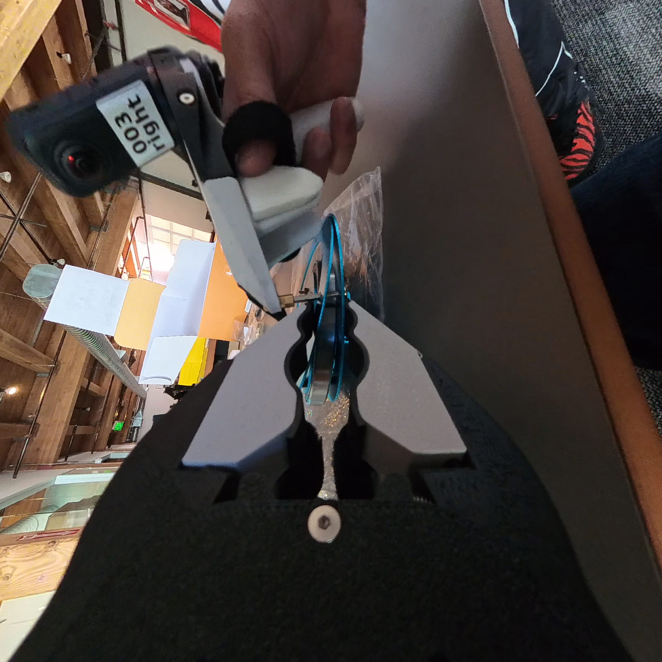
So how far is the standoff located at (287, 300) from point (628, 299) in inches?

10.4

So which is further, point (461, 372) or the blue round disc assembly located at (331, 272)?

blue round disc assembly located at (331, 272)

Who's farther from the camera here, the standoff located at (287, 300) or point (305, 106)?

point (305, 106)

